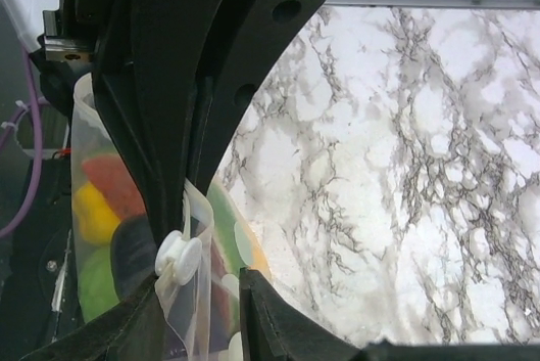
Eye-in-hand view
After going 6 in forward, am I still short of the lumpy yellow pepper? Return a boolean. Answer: false
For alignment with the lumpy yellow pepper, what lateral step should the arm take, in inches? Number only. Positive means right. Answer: -2.9
